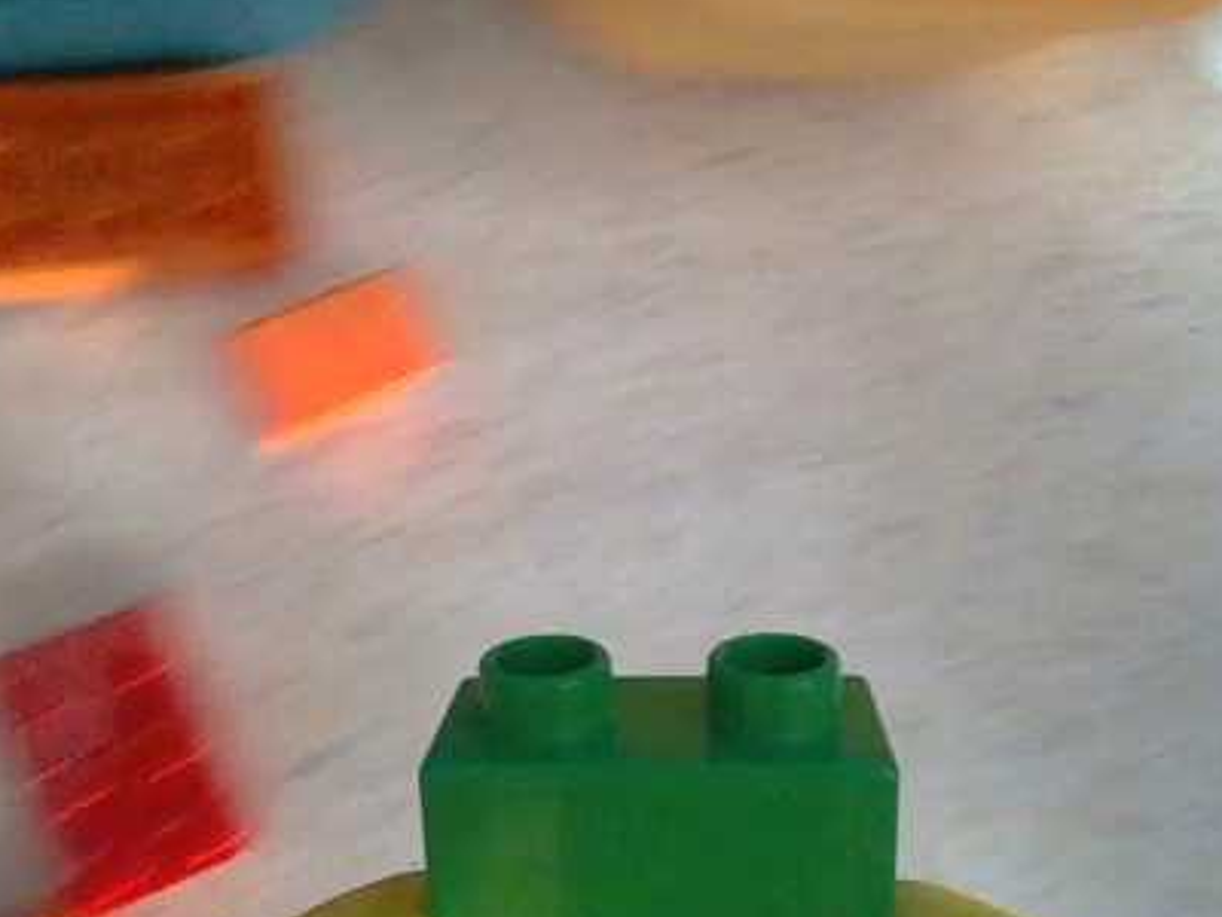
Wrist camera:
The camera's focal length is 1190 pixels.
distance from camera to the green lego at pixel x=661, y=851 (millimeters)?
79
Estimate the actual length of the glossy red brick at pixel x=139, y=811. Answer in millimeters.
46
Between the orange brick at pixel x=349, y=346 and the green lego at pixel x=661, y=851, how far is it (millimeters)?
141
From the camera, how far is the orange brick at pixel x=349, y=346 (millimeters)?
201
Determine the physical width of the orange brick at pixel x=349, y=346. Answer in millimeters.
19
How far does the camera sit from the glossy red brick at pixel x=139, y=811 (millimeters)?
200
